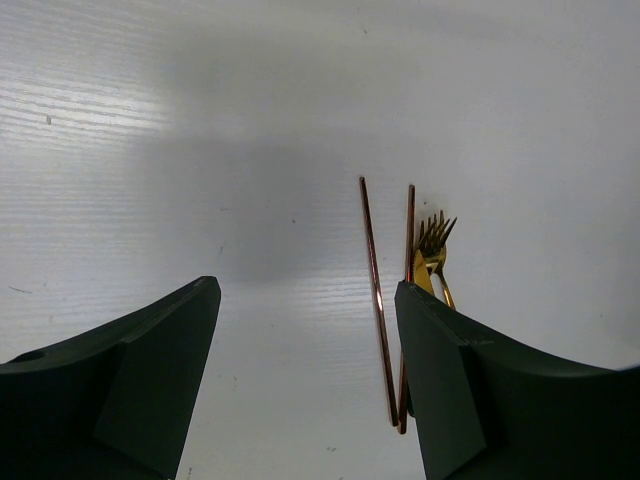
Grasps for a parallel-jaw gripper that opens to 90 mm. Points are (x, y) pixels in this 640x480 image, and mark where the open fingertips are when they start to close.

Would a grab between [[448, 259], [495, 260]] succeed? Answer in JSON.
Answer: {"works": false, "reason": "misses"}

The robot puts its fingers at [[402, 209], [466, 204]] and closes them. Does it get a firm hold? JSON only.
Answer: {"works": false, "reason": "slips"}

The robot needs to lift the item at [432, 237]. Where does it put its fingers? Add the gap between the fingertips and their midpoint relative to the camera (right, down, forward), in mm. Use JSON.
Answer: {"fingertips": [[399, 234], [461, 233]], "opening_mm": 55, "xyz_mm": [84, -8, 298]}

